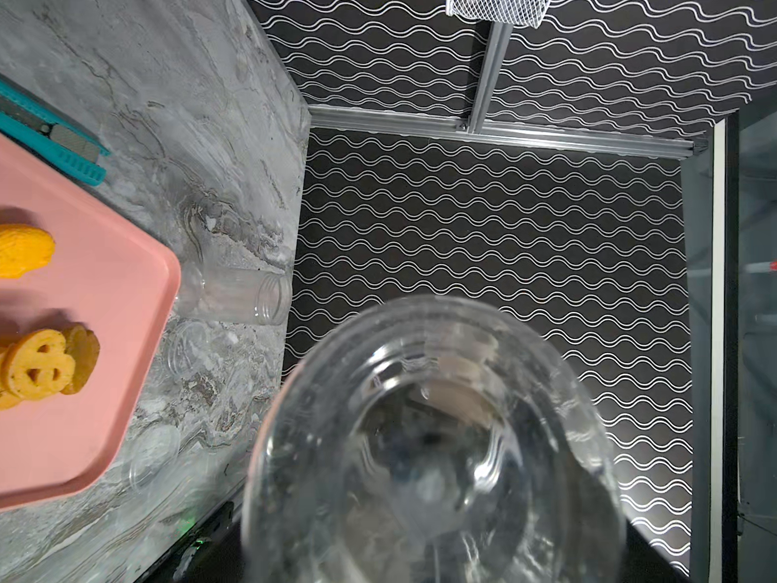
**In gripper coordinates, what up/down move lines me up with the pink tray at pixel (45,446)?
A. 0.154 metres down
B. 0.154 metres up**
A. 0.154 metres down

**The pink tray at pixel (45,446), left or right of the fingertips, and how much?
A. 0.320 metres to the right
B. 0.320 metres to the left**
B. 0.320 metres to the left

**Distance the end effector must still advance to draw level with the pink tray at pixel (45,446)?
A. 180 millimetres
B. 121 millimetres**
B. 121 millimetres

